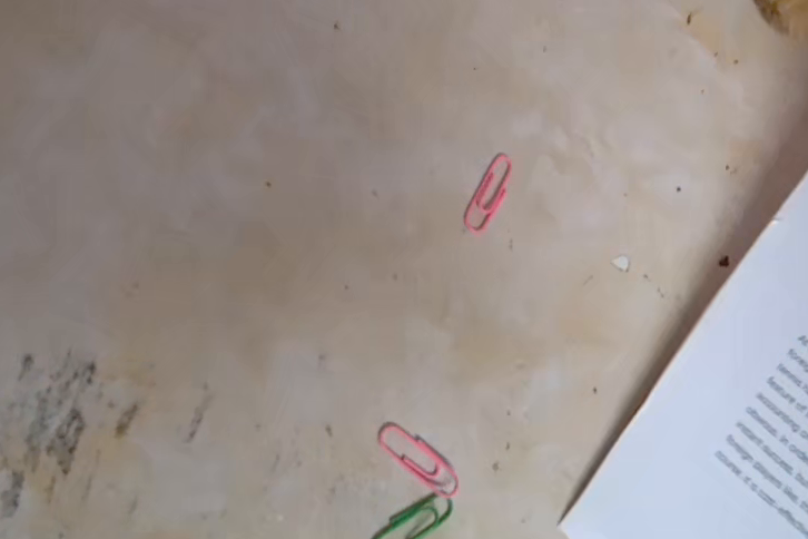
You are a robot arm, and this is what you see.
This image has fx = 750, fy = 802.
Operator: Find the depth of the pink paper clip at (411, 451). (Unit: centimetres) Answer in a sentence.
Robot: The pink paper clip at (411, 451) appears at a camera distance of 22.4 cm.
